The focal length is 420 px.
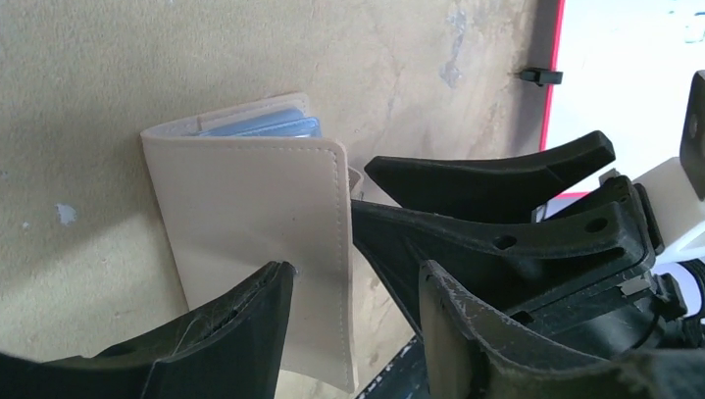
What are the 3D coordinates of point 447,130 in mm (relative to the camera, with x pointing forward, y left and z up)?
(347, -79, 57)

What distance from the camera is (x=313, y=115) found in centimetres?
21.9

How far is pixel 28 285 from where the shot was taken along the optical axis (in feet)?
0.46

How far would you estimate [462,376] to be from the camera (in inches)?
3.11

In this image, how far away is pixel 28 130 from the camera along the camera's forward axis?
5.05 inches

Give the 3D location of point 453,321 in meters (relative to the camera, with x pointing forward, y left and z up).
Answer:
(0.089, -0.022, -0.026)

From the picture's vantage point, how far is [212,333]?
8.4 cm

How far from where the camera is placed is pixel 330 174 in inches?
5.27

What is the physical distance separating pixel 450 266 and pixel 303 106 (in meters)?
0.11

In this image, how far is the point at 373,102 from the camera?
0.26 metres

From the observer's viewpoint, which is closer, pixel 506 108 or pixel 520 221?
pixel 520 221

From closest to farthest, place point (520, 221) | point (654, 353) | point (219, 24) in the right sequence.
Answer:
point (654, 353)
point (219, 24)
point (520, 221)

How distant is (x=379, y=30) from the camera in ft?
0.80

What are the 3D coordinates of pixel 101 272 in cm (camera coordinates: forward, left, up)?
(15.6, 9.0, -2.6)

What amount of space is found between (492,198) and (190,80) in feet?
0.50

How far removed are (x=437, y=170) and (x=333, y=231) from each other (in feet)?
0.32

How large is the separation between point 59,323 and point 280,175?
0.308 ft

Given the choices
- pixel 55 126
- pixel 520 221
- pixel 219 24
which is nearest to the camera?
pixel 55 126

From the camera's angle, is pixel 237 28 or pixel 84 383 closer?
pixel 84 383

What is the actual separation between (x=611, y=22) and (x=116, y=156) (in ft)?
1.57

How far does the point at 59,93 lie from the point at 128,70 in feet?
0.07

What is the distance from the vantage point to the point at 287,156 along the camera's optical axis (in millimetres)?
133

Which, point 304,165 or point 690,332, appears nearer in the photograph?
point 304,165
